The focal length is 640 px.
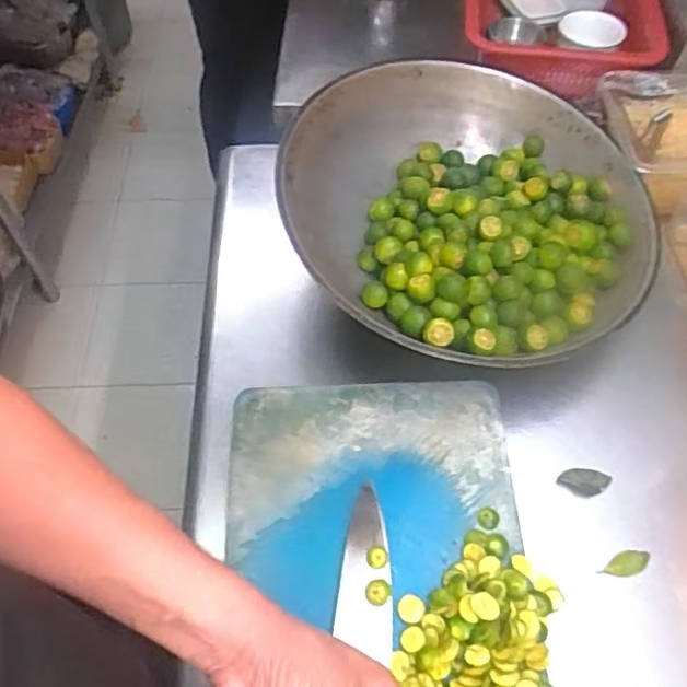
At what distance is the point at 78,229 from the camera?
1.697 metres

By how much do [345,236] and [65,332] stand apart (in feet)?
3.468

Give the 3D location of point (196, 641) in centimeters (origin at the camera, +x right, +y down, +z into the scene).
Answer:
(-8.1, 16.5, 35.6)

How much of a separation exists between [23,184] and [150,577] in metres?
1.417

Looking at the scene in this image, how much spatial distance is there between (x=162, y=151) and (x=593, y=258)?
155.8cm

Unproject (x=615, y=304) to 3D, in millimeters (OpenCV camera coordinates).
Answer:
(251, -36, 595)

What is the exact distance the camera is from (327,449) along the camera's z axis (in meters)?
0.559

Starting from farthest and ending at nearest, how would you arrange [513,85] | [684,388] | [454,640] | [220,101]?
[220,101]
[513,85]
[684,388]
[454,640]

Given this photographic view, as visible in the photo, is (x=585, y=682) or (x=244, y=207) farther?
(x=244, y=207)

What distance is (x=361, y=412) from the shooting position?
57.4 cm

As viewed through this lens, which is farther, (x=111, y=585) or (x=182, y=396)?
(x=182, y=396)

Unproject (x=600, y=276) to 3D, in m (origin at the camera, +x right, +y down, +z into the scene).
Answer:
(0.246, -0.065, 0.618)

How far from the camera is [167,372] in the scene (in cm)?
146.3

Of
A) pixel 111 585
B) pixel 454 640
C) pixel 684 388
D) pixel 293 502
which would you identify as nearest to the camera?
pixel 111 585

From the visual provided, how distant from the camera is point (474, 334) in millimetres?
542

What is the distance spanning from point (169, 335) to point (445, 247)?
106.3 centimetres

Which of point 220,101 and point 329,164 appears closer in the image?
point 329,164

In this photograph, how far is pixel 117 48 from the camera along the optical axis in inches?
81.98

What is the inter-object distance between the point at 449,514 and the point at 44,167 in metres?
1.397

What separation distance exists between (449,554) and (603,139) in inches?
17.92

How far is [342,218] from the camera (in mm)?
655

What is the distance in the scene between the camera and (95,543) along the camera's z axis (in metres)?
0.347

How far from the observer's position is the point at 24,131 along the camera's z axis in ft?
4.891
